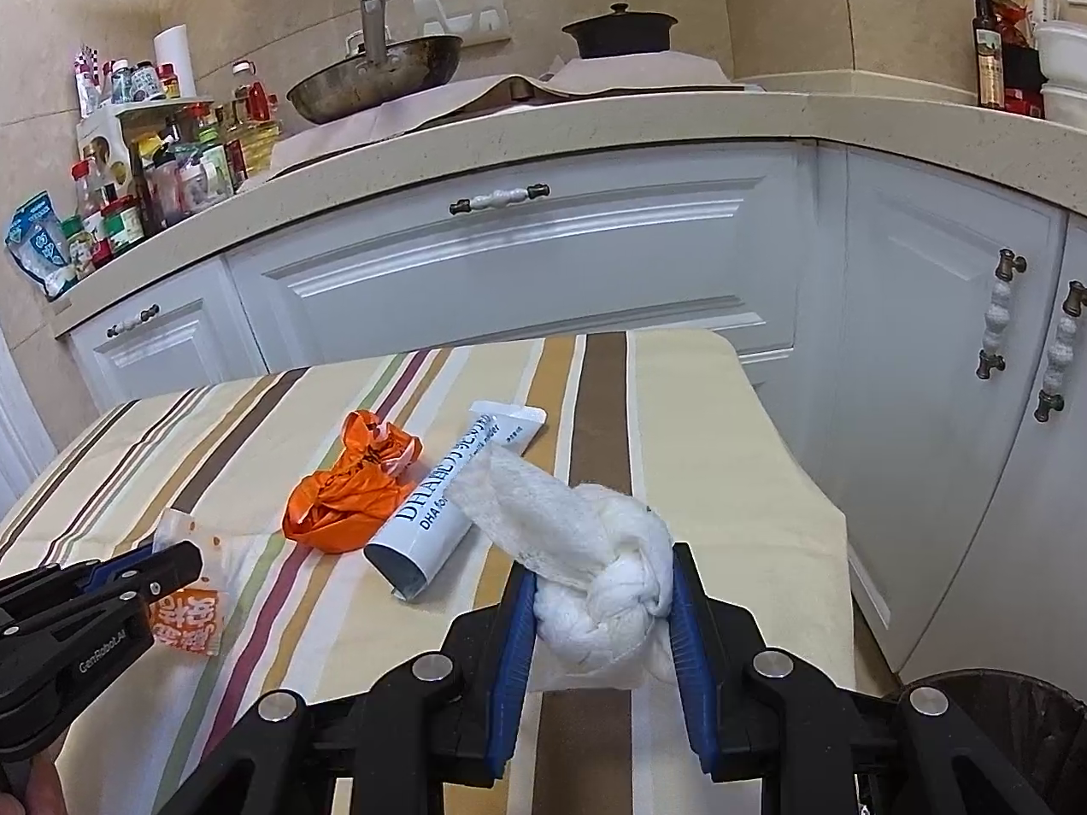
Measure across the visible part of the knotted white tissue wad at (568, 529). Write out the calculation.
Real size ≈ 5.2 cm
Opposite edges: (524, 460), (646, 649)
Apparent size = √((646 − 524)² + (649 − 460)²) = 225 px
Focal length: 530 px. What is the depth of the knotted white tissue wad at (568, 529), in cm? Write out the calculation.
Distance = focal length × real size / apparent size = 530 × 5.2 / 225 = 12.2 cm
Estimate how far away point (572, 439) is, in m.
0.28
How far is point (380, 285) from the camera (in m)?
0.60
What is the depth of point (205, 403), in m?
0.40
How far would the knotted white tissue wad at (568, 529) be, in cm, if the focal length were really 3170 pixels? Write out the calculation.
Distance = focal length × real size / apparent size = 3170 × 5.2 / 225 = 73.3 cm
